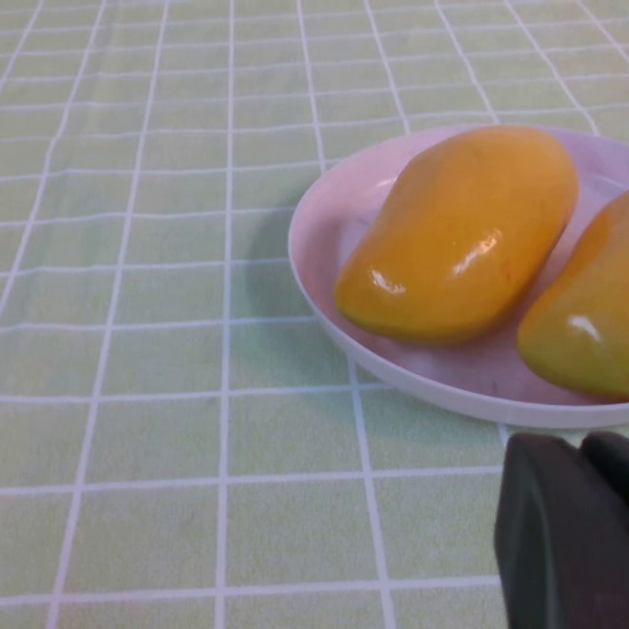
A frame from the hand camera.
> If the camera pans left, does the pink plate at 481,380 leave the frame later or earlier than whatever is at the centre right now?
earlier
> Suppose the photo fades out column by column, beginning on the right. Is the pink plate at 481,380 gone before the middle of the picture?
yes
